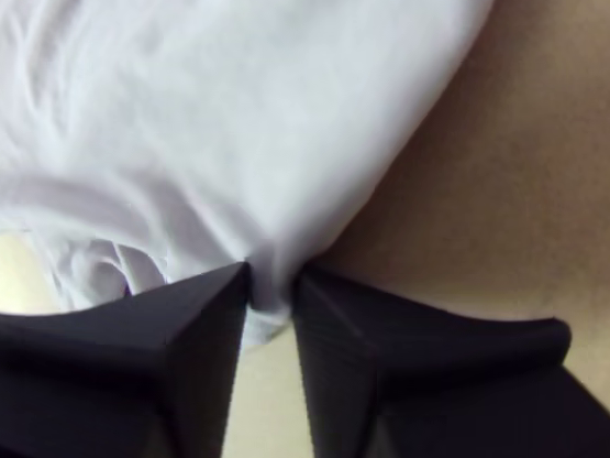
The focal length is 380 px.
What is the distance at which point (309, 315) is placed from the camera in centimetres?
8.6

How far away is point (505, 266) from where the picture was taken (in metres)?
0.085

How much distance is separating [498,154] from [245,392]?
12.5 centimetres

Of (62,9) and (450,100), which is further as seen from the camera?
(62,9)

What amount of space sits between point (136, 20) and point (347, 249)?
10.3 cm

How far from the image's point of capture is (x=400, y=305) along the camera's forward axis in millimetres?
68

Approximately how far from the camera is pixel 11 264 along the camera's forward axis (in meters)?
0.284

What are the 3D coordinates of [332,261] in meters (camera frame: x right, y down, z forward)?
(0.008, 0.009, 0.105)

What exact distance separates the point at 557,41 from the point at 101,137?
0.154 metres

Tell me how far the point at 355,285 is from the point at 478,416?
4.6cm

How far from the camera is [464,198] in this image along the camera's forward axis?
0.086 metres

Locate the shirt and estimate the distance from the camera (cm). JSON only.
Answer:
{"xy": [207, 87], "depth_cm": 10.5}

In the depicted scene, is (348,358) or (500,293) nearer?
(348,358)

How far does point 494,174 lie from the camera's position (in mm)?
81

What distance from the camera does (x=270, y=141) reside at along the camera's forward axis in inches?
4.03

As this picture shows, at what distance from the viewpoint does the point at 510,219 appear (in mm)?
82

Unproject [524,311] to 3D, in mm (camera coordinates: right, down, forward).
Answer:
(57, 23, 85)

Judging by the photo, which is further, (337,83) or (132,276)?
(132,276)
